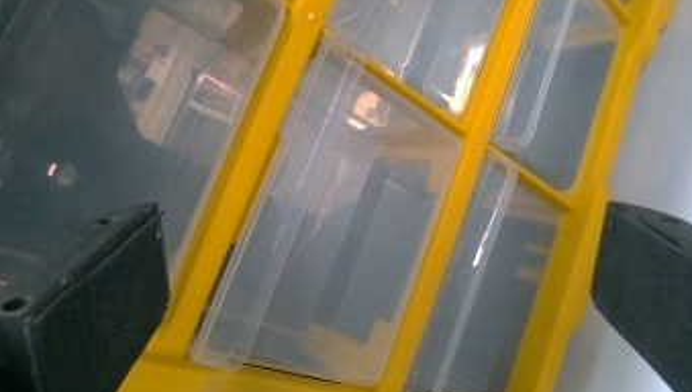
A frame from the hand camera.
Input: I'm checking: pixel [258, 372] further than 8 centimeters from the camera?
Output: yep
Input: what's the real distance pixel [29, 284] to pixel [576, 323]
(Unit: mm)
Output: approx 257 millimeters
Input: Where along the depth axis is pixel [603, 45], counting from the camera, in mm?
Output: Its depth is about 262 millimeters.
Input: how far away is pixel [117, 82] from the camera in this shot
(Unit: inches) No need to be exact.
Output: I'd estimate 5 inches.
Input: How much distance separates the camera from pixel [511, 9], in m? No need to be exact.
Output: Looks like 0.21 meters.
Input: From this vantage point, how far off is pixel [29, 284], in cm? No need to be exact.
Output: Somewhere near 6 centimeters.
